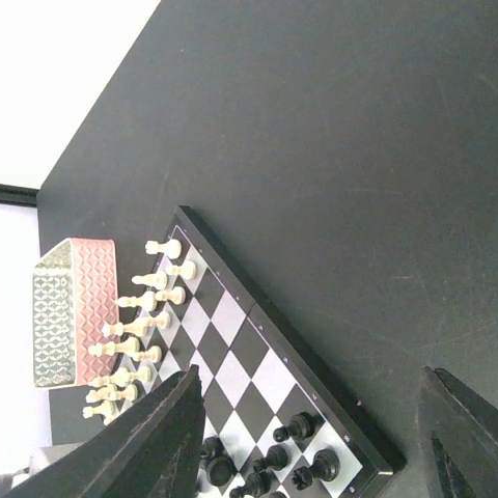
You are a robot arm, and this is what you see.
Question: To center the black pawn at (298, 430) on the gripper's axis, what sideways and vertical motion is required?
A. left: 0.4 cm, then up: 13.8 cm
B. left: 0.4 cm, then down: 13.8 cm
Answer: B. left: 0.4 cm, then down: 13.8 cm

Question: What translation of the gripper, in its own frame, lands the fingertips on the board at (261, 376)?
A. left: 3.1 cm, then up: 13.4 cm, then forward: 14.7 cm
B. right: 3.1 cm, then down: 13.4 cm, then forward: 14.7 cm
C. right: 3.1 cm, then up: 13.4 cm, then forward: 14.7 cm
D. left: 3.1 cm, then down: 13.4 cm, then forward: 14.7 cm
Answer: D. left: 3.1 cm, then down: 13.4 cm, then forward: 14.7 cm

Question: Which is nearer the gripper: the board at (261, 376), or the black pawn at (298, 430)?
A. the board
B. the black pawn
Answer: B. the black pawn

